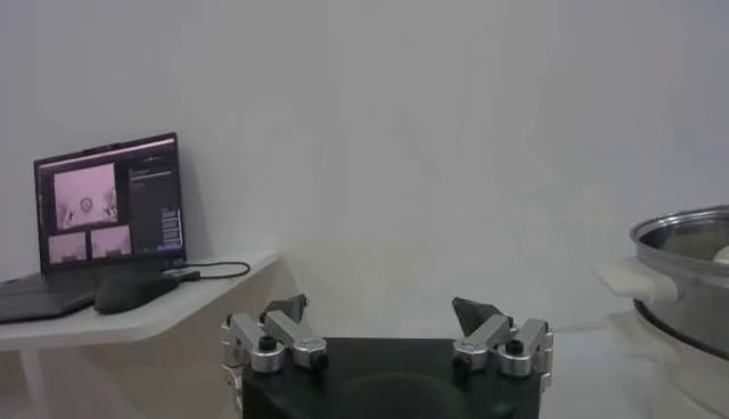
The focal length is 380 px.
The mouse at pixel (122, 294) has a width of 0.036 m.
